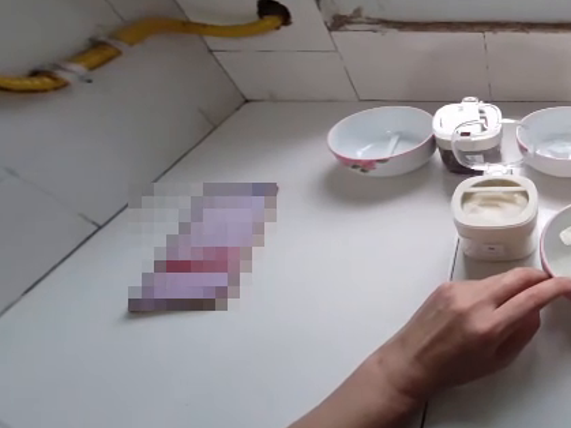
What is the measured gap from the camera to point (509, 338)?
297 millimetres

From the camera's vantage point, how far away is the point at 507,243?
1.197 ft

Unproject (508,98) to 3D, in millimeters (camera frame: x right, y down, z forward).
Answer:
(270, -199, 552)

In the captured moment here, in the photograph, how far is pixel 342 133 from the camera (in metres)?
0.549

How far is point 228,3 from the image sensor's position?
575 mm

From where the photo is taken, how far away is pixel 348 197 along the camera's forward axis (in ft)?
1.855

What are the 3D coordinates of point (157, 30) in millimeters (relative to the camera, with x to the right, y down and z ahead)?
(-147, -275, 591)

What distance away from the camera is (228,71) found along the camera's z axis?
27.25 inches

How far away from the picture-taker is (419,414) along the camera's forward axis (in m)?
0.350

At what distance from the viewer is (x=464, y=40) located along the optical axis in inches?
19.25

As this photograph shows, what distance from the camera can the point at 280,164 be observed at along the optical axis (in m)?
0.635

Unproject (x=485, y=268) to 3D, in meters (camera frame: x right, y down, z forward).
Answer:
(0.162, 0.079, 0.404)

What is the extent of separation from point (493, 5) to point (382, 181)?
0.322m

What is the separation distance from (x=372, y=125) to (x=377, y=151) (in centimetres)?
4.3
